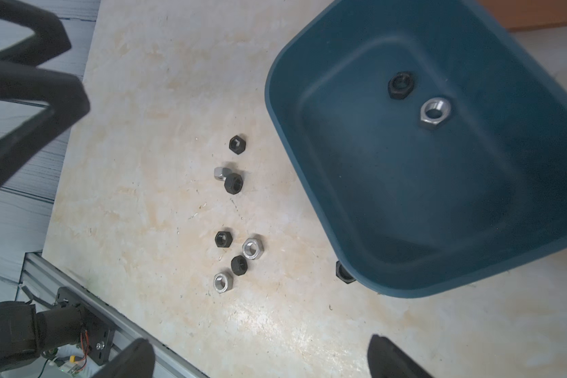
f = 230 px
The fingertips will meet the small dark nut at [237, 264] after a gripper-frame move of 0.031 meters left, 0.092 meters down and 0.162 meters forward.
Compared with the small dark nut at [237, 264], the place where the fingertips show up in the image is lower.
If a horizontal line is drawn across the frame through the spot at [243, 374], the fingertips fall above it.
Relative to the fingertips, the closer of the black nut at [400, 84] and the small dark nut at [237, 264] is the small dark nut.
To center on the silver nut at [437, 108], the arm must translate right.
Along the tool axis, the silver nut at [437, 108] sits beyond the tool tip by 0.172 meters.
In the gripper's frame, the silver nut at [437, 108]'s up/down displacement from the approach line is 0.073 meters up.
